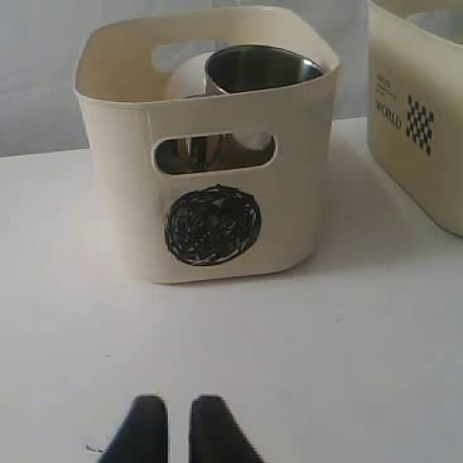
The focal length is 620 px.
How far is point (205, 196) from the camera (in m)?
0.407
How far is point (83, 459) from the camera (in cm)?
34.9
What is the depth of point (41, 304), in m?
0.473
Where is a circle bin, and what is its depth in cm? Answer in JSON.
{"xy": [121, 191], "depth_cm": 40.8}
